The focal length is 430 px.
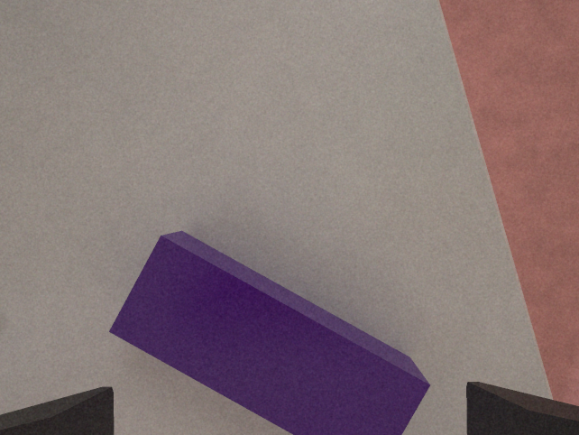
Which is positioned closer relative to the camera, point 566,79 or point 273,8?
point 273,8

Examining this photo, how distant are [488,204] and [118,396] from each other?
188 mm

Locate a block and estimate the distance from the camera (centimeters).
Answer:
[269,348], 16.6 centimeters

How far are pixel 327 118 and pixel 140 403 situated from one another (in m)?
0.155

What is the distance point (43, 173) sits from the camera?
0.644 feet

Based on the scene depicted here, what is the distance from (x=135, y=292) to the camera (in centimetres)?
16.6

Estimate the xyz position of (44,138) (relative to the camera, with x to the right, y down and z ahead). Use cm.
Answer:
(-11.1, -3.6, 19.6)

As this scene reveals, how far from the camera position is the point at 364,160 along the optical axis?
0.633 feet

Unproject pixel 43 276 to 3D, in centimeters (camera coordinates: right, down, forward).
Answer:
(-11.2, 2.7, 19.8)

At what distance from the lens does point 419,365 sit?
0.640 feet

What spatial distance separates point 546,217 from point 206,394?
82.2 centimetres

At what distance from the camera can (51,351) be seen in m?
0.199

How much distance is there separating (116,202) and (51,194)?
0.030 meters

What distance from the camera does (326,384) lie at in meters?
0.166

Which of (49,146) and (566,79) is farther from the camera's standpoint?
(566,79)

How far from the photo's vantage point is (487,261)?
0.193 meters

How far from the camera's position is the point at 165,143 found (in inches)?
7.66
